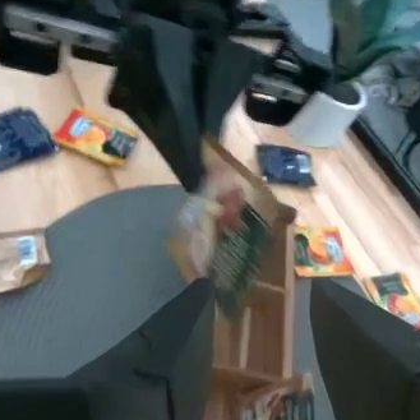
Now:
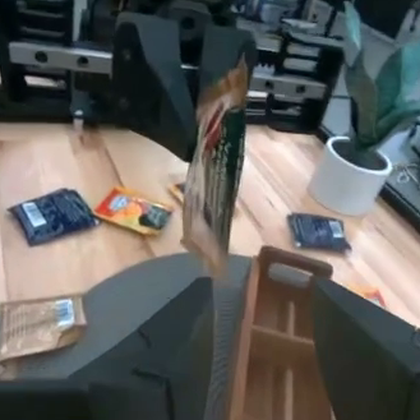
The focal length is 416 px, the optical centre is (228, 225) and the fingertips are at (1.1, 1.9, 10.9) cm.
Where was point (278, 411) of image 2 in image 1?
[235, 349]
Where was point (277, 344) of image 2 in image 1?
[243, 288]
